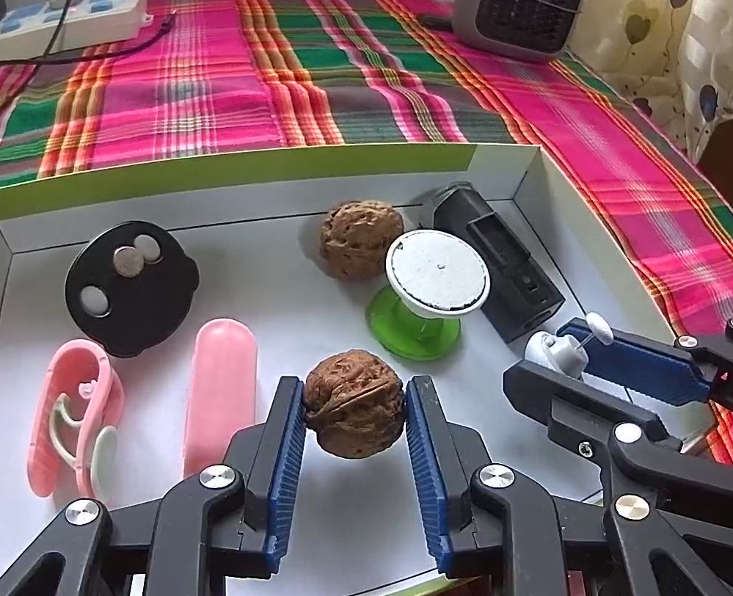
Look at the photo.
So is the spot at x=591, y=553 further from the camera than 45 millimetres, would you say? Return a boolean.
true

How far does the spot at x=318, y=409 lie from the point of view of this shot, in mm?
109 millimetres

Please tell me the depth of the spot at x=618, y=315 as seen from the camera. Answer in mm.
164 millimetres

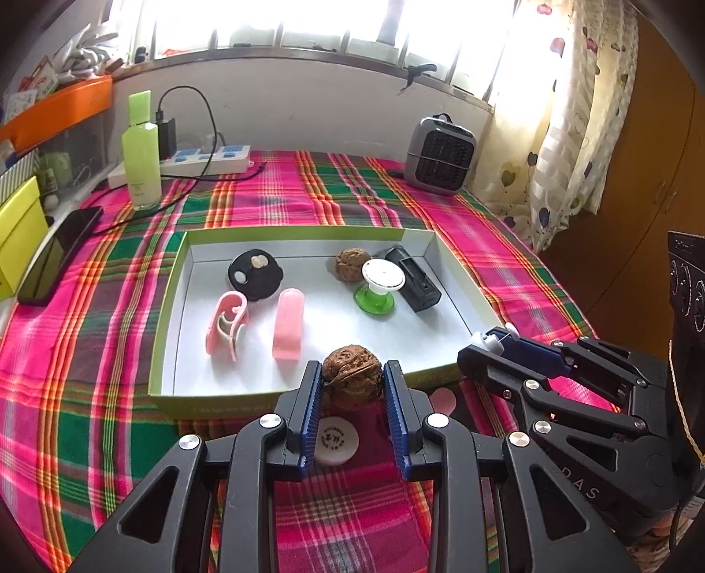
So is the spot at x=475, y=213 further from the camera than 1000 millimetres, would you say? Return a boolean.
false

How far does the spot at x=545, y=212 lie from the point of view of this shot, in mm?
493 millimetres

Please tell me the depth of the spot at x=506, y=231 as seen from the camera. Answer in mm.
414 millimetres

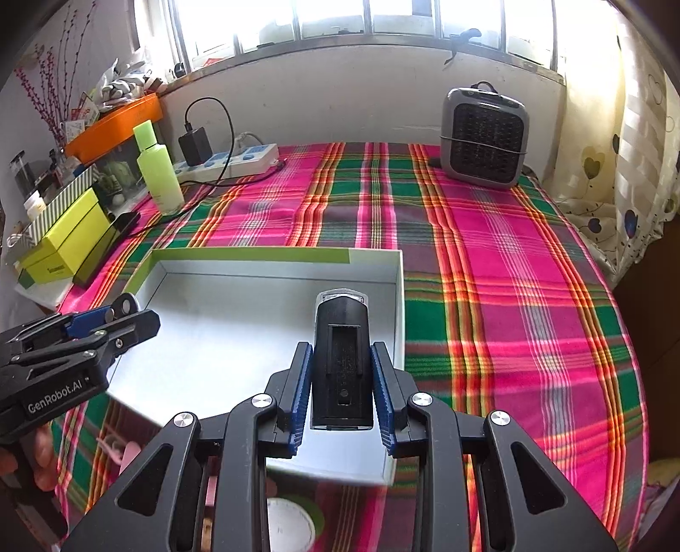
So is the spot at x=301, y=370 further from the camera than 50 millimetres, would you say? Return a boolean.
true

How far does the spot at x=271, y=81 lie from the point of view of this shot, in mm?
412 millimetres

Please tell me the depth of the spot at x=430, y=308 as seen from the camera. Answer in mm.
188 millimetres

